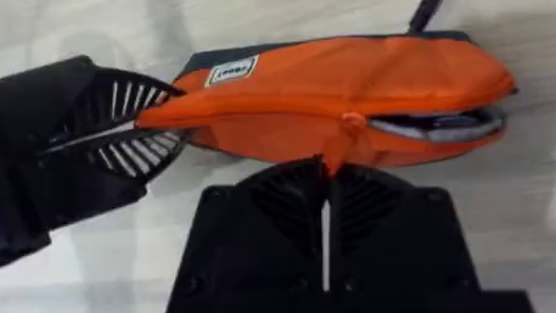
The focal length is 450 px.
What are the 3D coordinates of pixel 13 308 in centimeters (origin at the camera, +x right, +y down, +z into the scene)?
(-25.8, 14.9, 47.7)

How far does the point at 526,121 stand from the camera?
27.0cm

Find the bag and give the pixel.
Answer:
(292, 98)

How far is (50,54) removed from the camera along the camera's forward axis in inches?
16.41

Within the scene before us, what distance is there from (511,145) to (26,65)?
42.0 centimetres

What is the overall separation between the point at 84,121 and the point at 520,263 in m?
0.285

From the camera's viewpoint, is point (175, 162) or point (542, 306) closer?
point (542, 306)

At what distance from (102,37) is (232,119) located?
0.696 feet

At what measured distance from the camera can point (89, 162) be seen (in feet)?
0.854

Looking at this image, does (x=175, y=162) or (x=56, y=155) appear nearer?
(x=56, y=155)

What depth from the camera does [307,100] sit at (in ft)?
0.678

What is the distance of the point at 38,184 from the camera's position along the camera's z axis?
25.1 cm

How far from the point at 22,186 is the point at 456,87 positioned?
0.738 feet

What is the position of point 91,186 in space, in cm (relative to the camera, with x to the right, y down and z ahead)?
(-10.1, 1.6, 25.7)

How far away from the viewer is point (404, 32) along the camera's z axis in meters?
0.292

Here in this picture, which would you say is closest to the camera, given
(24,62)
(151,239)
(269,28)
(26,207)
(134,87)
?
(26,207)

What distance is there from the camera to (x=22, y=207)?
0.797 feet

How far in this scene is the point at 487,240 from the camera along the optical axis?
0.290 meters
